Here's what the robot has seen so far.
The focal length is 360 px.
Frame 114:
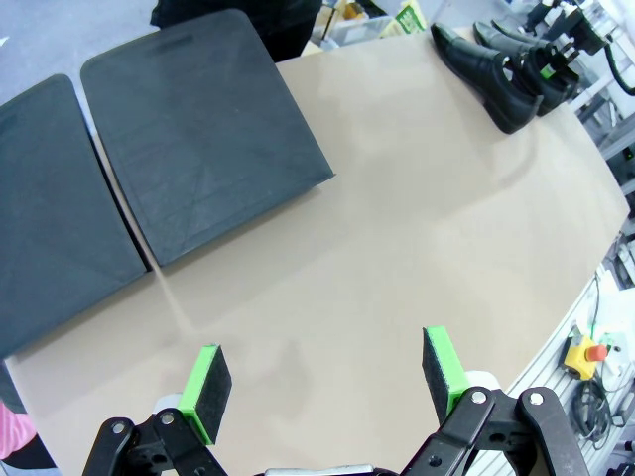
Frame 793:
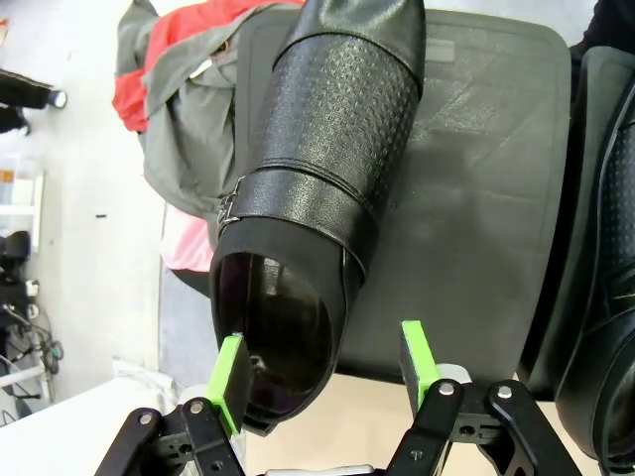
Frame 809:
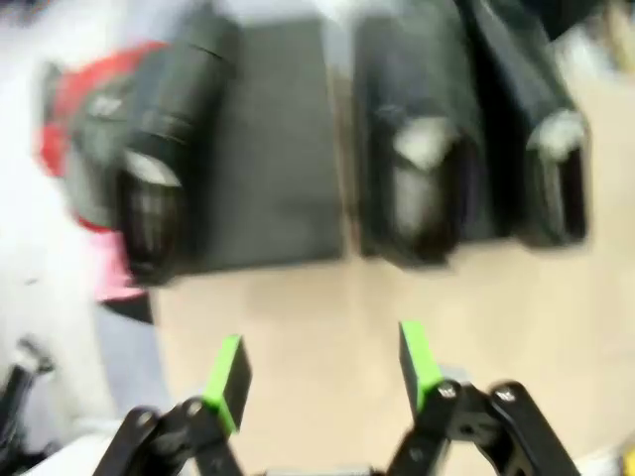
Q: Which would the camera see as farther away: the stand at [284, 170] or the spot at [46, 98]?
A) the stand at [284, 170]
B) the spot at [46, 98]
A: B
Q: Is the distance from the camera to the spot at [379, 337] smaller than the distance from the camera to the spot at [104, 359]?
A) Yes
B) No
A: A
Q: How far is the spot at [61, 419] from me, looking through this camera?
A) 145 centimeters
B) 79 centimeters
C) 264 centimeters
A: A
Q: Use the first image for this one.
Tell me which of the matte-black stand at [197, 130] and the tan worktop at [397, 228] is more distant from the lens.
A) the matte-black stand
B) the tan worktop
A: B
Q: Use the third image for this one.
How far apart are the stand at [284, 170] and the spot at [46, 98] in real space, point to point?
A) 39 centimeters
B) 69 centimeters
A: B
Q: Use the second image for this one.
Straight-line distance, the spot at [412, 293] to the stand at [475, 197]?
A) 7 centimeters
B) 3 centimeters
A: A
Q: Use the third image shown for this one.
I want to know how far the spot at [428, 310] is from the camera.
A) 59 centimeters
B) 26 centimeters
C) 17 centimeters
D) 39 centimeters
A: D
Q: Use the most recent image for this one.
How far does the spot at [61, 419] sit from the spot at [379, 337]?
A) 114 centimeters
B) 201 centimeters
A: B
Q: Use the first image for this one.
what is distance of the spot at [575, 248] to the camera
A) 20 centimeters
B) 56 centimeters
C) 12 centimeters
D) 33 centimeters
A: B
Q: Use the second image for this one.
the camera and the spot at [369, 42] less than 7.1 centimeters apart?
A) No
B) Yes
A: A
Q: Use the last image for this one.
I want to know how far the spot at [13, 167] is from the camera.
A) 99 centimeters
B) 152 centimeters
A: B
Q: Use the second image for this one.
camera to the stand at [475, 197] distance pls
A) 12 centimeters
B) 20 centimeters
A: B
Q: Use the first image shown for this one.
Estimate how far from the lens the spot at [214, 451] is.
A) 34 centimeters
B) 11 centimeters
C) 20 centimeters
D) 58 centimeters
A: A
